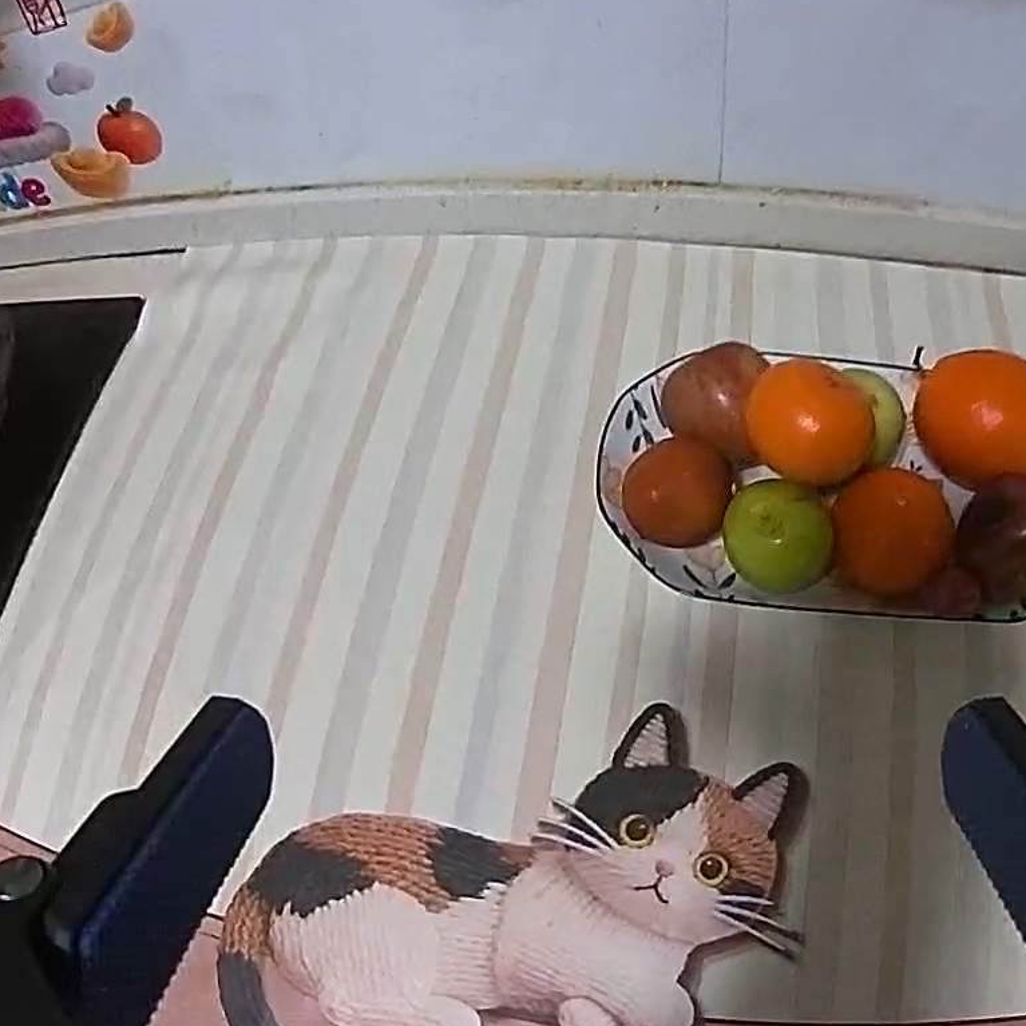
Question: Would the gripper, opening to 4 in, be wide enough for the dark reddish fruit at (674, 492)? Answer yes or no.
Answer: yes

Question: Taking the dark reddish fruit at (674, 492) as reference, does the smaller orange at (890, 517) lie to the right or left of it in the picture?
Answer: right

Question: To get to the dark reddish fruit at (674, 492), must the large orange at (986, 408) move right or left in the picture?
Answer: left

